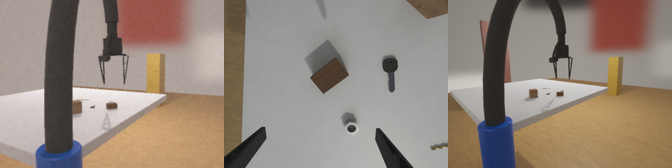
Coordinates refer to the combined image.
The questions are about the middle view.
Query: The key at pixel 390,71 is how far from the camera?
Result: 18.5 centimeters
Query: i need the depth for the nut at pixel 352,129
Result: 20.7 centimeters
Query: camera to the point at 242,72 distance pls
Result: 89.1 centimeters
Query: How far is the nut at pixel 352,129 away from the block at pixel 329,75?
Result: 9.2 centimeters
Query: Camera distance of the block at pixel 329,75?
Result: 16.9 centimeters
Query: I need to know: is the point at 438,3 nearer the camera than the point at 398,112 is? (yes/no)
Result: yes
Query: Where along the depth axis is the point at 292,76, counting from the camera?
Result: 19.2 centimeters
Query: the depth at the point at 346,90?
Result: 19.6 centimeters
